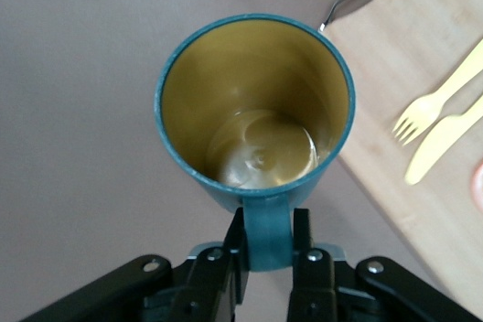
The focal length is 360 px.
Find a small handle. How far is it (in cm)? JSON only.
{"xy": [266, 214], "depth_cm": 13.5}
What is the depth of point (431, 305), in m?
0.093
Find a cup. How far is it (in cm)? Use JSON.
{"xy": [253, 102], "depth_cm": 22.1}
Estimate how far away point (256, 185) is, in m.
0.208
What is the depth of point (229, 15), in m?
0.360
